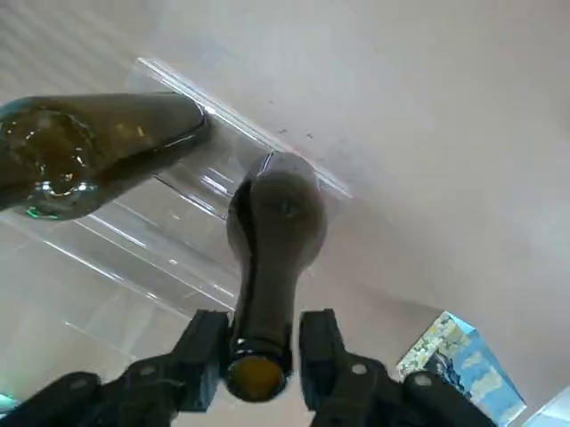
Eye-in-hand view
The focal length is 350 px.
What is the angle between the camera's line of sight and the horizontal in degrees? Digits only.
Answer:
72
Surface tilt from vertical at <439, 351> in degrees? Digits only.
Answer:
6
